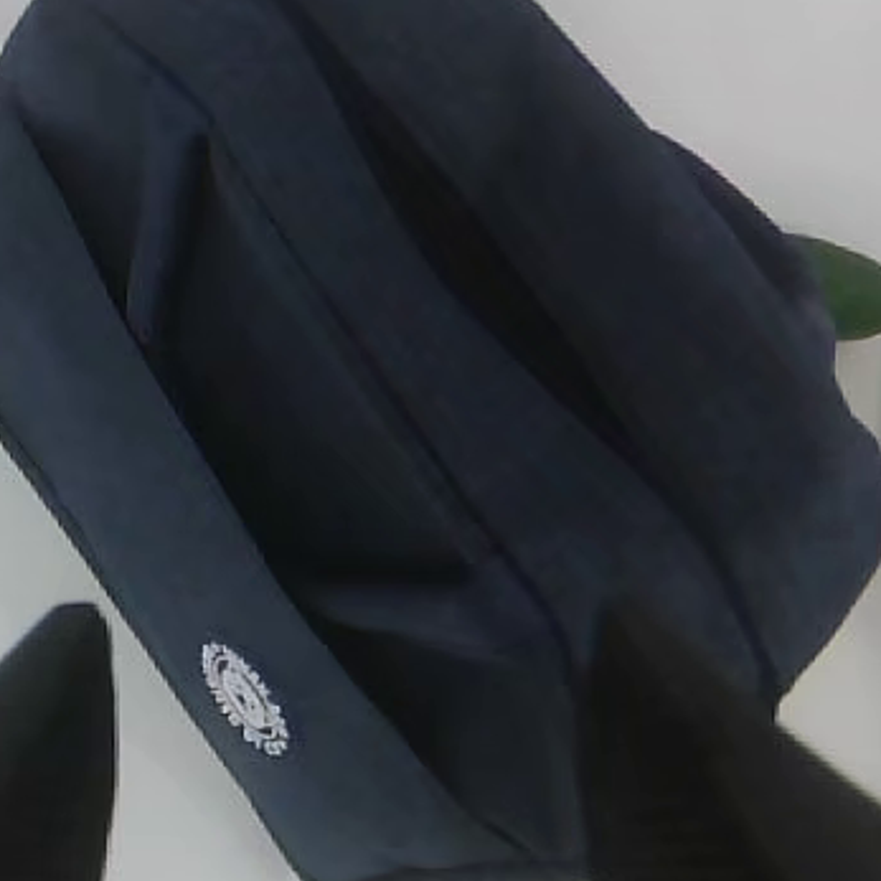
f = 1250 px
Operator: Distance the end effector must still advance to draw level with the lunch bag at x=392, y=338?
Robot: I'd say 0.112 m.
